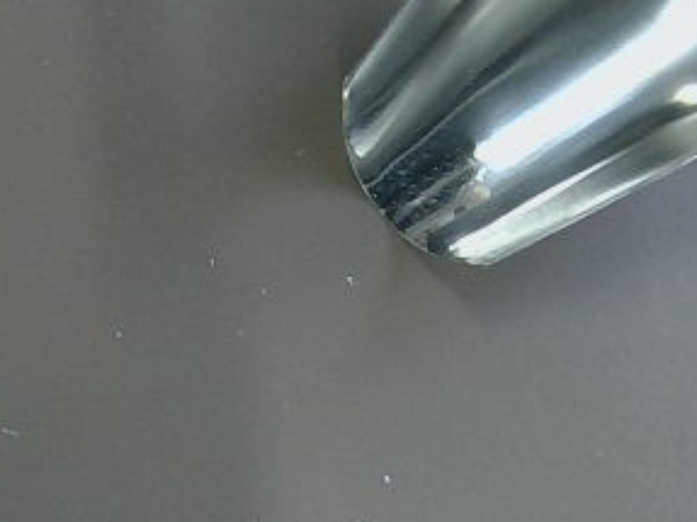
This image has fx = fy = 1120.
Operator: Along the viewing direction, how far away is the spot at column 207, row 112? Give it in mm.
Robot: 356 mm
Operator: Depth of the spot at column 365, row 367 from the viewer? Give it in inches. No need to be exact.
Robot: 14 in
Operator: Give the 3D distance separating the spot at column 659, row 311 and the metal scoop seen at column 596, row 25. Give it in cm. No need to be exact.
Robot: 9 cm
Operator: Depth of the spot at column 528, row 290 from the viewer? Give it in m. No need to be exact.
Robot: 0.35 m
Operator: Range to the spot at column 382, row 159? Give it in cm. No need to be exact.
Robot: 34 cm
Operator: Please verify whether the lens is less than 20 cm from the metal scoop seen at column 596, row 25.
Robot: no
